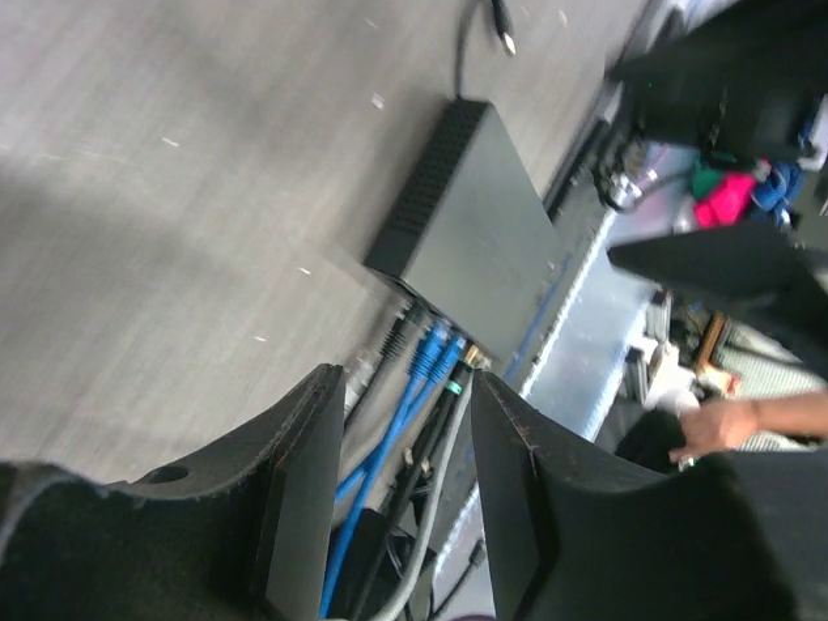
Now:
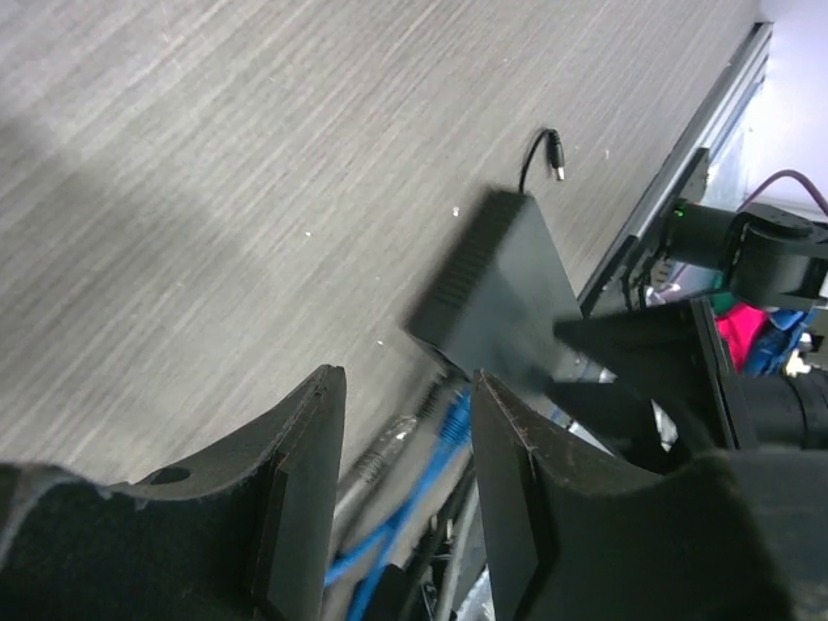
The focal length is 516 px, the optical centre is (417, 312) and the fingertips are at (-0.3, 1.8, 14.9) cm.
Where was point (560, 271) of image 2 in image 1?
[525, 182]
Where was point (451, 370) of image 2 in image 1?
[415, 302]
